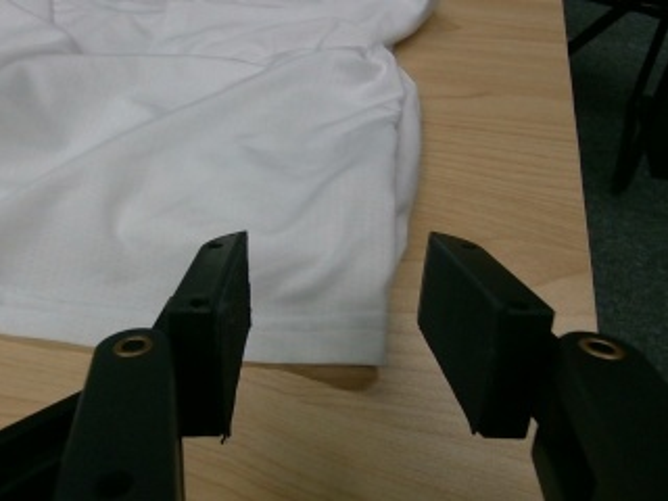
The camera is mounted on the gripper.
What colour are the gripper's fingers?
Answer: Black
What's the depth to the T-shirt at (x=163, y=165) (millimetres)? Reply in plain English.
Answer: I'd estimate 189 mm.
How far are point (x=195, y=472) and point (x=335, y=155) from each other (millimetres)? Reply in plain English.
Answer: Around 133 mm.
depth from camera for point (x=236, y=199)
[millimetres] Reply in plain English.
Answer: The camera is 182 mm from point (x=236, y=199).
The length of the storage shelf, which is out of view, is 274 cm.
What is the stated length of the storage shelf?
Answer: 274 cm
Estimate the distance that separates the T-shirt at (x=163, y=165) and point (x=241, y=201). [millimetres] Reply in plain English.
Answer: I get 40 mm.
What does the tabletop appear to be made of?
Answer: Wood or wood laminate
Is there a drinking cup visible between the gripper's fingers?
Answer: No, there is no drinking cup between the gripper's fingers.
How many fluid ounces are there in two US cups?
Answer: There are 16 US fluid ounces in two US cups.
